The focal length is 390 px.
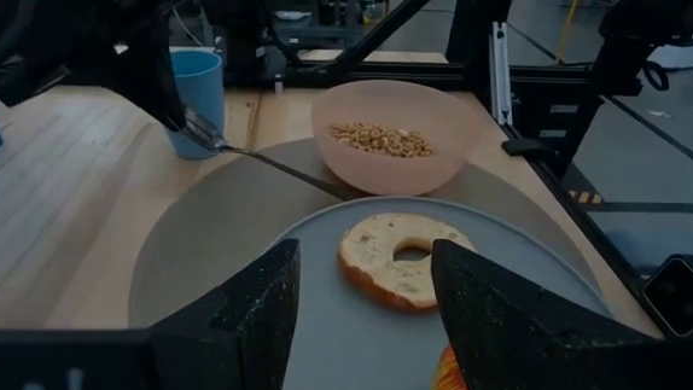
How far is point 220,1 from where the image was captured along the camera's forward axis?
0.509m

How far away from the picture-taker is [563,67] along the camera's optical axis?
673 mm

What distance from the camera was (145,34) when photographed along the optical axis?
27.6 centimetres

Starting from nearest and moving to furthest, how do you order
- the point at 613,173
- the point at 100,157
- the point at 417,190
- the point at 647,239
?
the point at 417,190
the point at 100,157
the point at 647,239
the point at 613,173

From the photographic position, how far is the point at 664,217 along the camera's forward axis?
1747 millimetres

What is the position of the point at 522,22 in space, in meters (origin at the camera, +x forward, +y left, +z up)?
(3.592, -1.608, 1.585)

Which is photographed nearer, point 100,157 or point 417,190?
point 417,190

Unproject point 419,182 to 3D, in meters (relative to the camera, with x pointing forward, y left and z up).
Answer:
(0.368, -0.068, 0.011)

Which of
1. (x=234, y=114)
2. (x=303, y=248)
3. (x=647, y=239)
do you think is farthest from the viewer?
(x=647, y=239)

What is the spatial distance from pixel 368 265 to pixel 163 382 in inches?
10.33

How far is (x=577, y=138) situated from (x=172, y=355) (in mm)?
772

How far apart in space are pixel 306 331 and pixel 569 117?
1.964 feet

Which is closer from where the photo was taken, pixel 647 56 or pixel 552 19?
pixel 647 56

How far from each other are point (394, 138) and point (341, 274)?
0.572ft

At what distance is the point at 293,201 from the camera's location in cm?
38.3

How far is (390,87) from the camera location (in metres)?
0.469

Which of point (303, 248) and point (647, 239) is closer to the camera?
point (303, 248)

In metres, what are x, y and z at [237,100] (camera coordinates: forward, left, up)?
(0.553, 0.157, 0.135)

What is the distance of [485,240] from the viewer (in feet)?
1.114

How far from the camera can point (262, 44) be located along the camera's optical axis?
579mm

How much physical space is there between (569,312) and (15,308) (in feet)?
1.154

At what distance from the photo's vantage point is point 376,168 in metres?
0.352

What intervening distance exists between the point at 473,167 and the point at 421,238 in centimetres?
16.1
